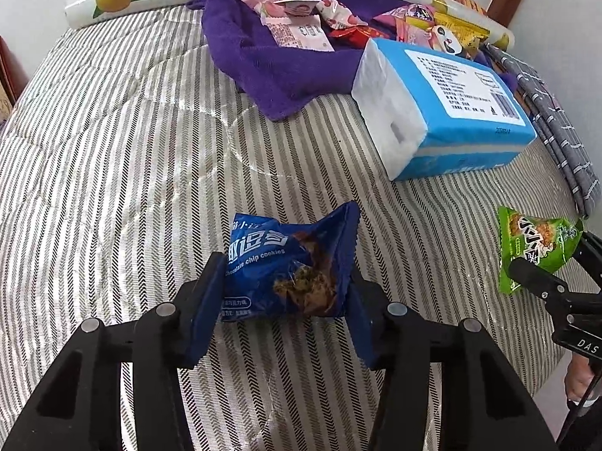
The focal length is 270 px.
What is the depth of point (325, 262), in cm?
10.5
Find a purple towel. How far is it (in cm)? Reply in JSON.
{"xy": [281, 79], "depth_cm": 16.6}
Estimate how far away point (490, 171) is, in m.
0.190
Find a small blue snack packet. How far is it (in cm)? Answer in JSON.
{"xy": [281, 268], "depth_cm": 10.6}
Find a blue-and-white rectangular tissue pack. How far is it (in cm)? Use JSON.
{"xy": [437, 112], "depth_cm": 12.5}
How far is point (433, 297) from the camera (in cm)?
13.1
